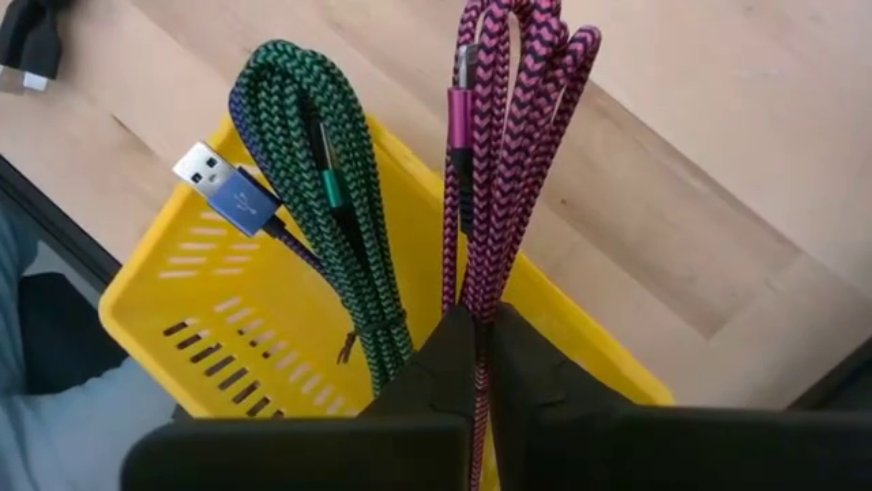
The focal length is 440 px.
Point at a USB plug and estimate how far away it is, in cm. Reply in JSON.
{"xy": [243, 202], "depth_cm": 13.5}
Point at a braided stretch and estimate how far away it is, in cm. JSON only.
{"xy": [307, 74], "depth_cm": 10.6}
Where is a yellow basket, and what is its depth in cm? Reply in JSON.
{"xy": [222, 313], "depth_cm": 18.4}
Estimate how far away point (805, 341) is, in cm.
16.1
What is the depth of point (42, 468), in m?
0.525
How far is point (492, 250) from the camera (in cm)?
9.4
